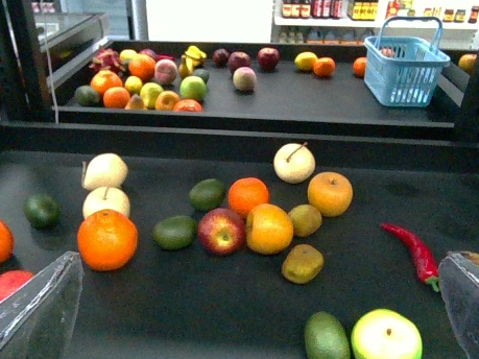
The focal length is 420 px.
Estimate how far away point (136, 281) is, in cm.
66.4
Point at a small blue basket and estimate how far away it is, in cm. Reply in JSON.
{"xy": [400, 71], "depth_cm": 130.7}
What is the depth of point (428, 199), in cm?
86.5
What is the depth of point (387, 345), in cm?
50.9
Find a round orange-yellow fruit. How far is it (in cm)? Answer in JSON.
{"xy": [267, 229], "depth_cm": 68.7}
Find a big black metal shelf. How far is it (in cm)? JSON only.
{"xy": [474, 191], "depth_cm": 89.1}
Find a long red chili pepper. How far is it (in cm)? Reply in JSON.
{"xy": [413, 252], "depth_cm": 70.3}
